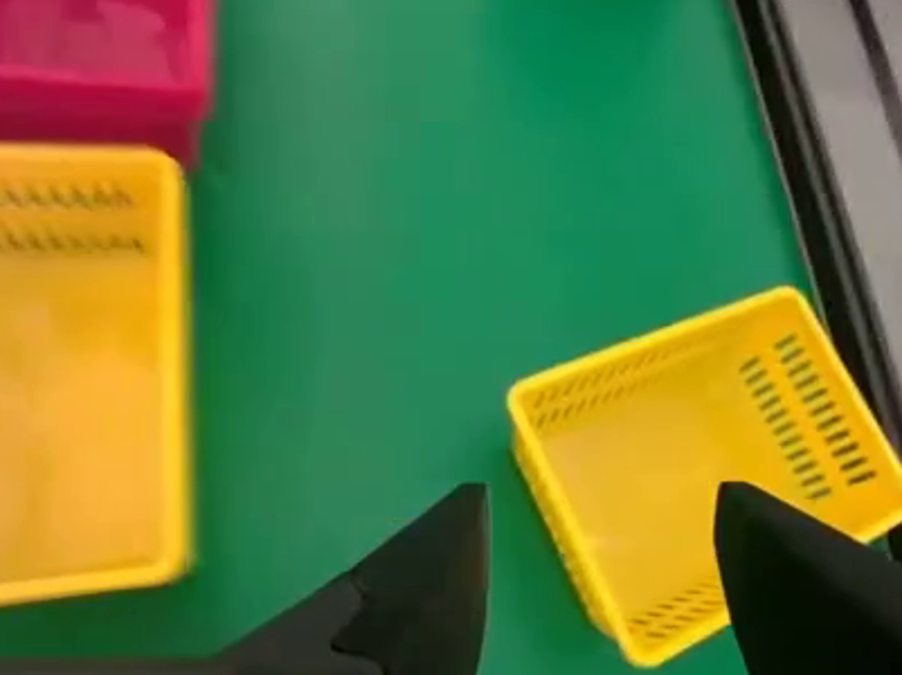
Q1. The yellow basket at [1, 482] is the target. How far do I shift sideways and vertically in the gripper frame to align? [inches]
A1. Left: 7.8 in and down: 2.6 in.

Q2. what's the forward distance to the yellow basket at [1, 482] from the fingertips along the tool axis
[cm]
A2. 13.1 cm.

